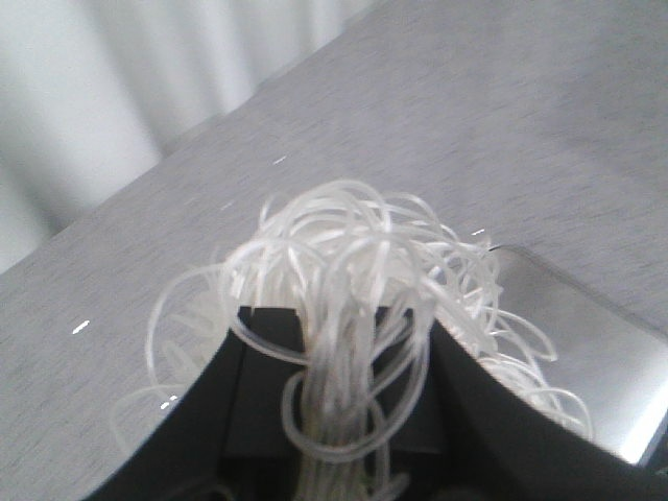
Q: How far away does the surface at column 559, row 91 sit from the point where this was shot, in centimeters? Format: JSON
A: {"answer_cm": 52.0}
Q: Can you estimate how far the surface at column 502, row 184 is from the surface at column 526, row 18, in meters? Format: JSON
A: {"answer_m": 0.263}
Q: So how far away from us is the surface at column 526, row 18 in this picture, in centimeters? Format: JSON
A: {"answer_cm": 60.1}
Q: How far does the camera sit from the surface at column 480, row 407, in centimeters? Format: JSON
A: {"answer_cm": 7.6}
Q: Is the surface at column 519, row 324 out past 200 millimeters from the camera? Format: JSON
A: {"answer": true}
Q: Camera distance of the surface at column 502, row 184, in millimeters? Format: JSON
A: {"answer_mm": 454}
